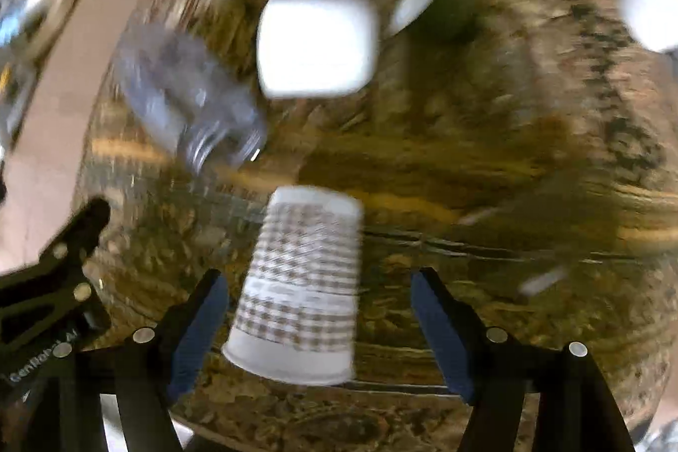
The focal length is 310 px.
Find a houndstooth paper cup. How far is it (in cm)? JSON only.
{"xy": [294, 325], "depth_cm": 13.3}
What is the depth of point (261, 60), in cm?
17.4
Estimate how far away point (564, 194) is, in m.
0.18
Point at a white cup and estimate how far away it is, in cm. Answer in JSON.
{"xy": [316, 41], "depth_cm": 16.8}
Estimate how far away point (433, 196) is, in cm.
19.6
